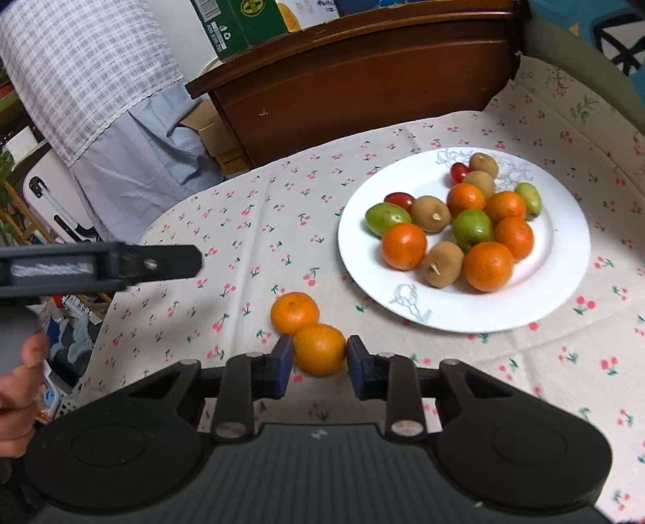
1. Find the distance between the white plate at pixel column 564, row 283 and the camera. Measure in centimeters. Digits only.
14.2
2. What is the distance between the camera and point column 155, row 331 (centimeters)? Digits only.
26.5
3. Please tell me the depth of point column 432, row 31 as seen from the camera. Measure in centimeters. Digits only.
26.3
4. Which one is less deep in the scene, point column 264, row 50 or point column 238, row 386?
point column 238, row 386
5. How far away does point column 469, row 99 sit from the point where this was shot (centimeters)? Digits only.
32.3
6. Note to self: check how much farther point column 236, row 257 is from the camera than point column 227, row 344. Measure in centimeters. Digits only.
6.8
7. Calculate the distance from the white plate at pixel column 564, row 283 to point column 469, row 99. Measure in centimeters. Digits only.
30.5
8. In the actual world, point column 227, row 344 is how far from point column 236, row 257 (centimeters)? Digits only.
9.9
